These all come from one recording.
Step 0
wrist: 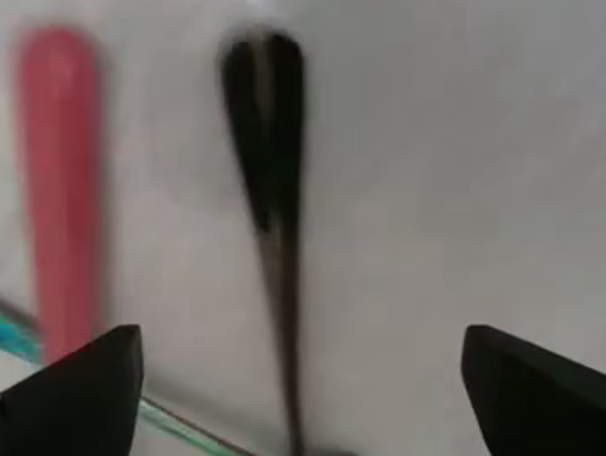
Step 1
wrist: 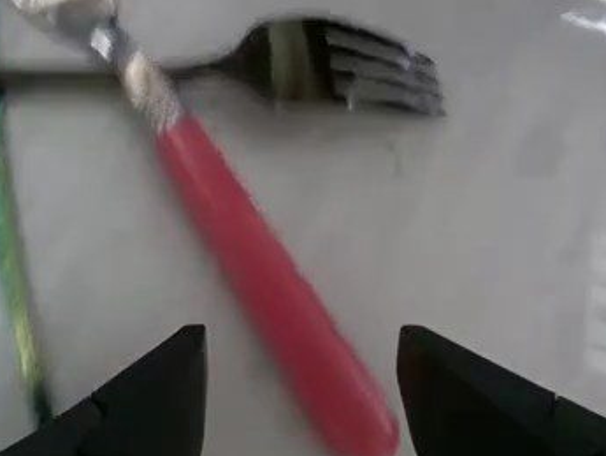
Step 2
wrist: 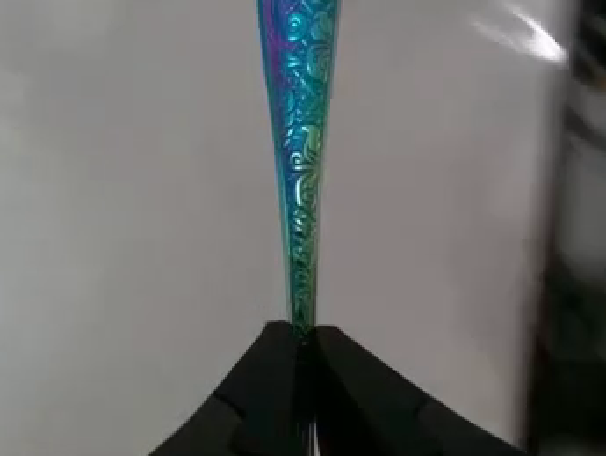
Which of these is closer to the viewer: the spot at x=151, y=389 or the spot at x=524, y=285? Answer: The spot at x=151, y=389.
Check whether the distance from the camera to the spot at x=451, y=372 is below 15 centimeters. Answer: No.
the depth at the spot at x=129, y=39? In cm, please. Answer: 32.2 centimeters.
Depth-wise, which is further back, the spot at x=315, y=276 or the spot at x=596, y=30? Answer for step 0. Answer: The spot at x=315, y=276.
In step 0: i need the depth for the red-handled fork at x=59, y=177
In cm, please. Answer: 17.1 centimeters.
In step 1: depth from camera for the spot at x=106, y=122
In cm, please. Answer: 15.0 centimeters.
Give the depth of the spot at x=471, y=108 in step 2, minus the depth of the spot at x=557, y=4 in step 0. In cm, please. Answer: 26.1 centimeters.
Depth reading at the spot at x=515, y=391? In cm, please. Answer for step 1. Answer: 7.9 centimeters.
